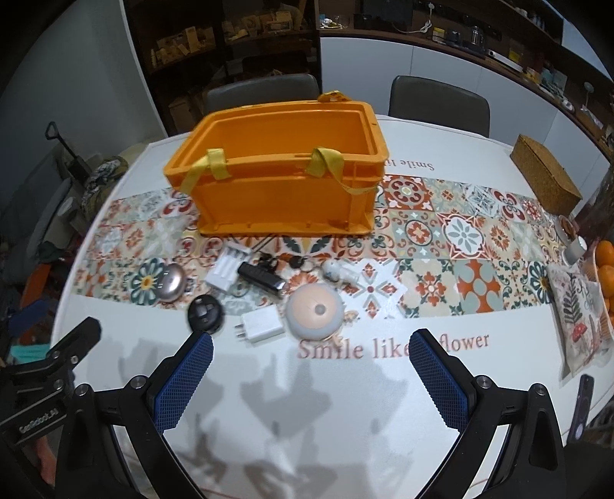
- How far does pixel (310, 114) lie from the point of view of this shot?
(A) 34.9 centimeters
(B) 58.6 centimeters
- A
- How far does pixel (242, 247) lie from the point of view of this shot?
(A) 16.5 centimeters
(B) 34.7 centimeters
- B
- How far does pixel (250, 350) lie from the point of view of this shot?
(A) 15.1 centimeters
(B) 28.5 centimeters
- B
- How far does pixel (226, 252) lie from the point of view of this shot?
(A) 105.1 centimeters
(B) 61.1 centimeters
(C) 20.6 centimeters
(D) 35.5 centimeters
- D
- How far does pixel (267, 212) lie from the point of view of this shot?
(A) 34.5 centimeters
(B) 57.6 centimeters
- A
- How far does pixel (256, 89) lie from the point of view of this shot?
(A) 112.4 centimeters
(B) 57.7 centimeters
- B
